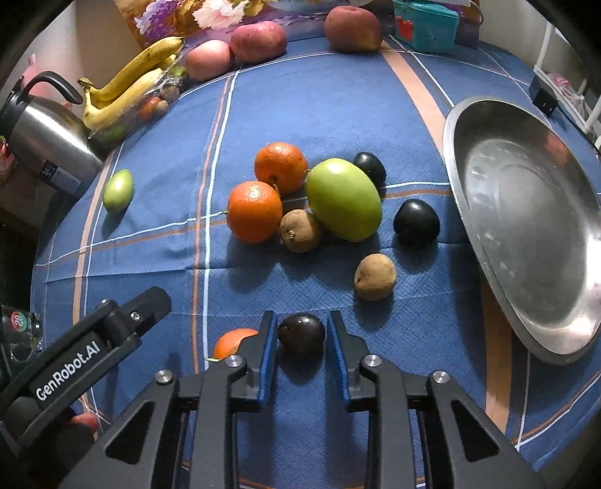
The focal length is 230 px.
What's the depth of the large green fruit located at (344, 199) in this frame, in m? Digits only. 0.118
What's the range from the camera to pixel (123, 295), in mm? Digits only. 176
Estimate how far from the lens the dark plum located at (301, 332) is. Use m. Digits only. 0.119
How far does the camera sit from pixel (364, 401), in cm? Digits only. 6.4
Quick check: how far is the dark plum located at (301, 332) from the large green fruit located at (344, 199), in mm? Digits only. 75
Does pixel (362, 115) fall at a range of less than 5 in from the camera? No
